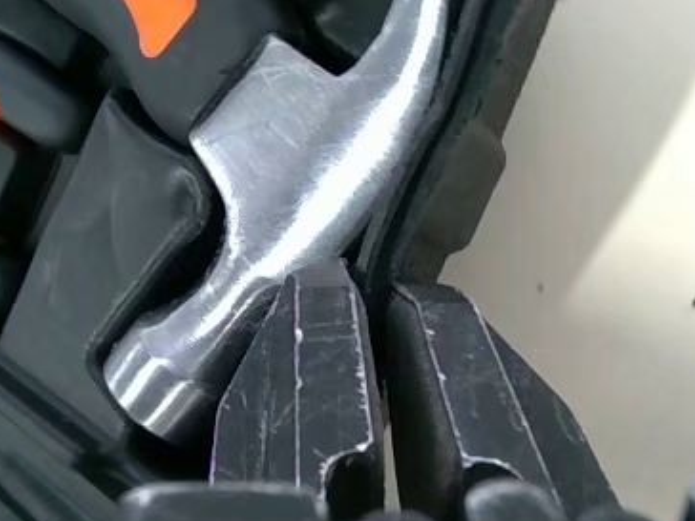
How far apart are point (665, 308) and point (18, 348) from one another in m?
0.112

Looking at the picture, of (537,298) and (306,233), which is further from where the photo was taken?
(537,298)

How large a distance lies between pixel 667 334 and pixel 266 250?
0.210 feet

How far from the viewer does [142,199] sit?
0.131 metres

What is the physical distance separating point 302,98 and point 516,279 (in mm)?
48

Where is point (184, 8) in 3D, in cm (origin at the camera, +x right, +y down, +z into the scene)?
(-2.8, -4.3, 12.8)

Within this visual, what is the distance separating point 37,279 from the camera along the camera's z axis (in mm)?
138

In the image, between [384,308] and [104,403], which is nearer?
[384,308]

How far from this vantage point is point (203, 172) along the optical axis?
126 mm

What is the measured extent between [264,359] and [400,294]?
25mm

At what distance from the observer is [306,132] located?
0.365 feet

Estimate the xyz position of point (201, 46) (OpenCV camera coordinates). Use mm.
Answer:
(-25, -36, 126)

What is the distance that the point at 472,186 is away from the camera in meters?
0.108

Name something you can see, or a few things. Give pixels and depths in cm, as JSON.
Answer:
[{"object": "steel hammer", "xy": [285, 178], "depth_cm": 11.1}]

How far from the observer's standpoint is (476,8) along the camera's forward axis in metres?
0.100

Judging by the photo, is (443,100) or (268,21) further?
(268,21)

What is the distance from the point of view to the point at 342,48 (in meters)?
0.118

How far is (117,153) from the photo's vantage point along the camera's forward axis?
136 millimetres
